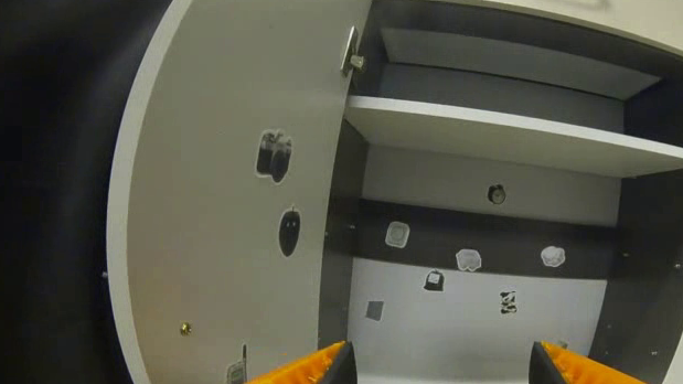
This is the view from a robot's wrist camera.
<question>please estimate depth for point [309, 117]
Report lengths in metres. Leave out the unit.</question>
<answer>0.300</answer>
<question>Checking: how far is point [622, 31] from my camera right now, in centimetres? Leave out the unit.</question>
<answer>30.2</answer>
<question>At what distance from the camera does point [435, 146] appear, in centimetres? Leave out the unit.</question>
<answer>54.1</answer>
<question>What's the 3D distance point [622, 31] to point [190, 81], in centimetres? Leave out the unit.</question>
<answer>48.2</answer>
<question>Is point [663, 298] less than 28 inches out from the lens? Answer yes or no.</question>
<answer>yes</answer>
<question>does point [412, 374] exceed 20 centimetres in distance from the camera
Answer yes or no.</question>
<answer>yes</answer>
